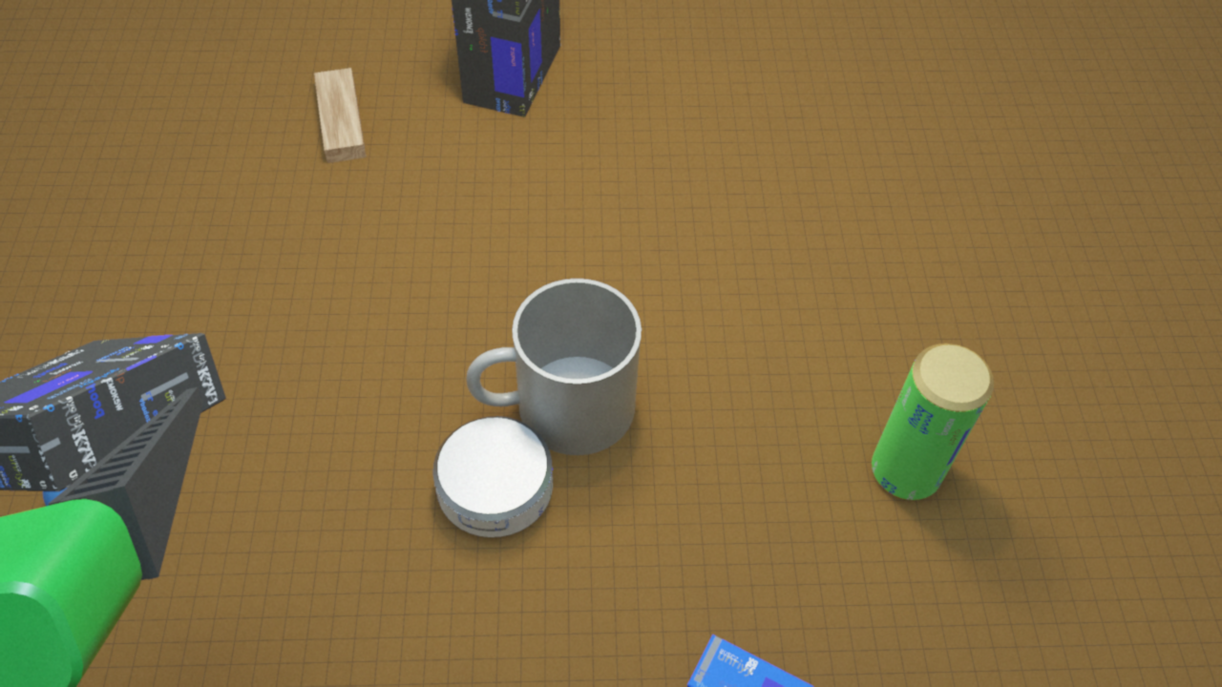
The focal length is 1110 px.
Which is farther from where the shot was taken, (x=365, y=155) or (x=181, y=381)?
(x=365, y=155)

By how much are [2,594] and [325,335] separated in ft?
2.188

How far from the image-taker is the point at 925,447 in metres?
0.757

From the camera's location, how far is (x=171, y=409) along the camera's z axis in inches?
14.98

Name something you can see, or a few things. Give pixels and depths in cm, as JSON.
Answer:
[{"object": "box", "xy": [94, 405], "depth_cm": 39.9}, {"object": "can", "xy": [493, 476], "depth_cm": 78.8}]

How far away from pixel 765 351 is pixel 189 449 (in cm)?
58.9

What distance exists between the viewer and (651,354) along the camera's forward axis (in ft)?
2.931

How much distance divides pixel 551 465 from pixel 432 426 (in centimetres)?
11.0

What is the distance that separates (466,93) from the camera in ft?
3.413

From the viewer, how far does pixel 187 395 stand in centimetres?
39.8

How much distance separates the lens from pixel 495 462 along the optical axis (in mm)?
794

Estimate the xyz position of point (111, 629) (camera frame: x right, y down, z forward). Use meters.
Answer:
(-0.120, 0.069, 0.268)

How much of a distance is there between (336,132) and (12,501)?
0.408 metres

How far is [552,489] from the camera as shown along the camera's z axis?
816 mm

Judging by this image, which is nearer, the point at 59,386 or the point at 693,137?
the point at 59,386

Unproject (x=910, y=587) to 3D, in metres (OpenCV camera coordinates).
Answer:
(0.211, 0.172, 0.784)

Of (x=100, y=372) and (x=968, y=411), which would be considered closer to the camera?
(x=100, y=372)

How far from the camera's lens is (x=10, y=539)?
26.5 centimetres
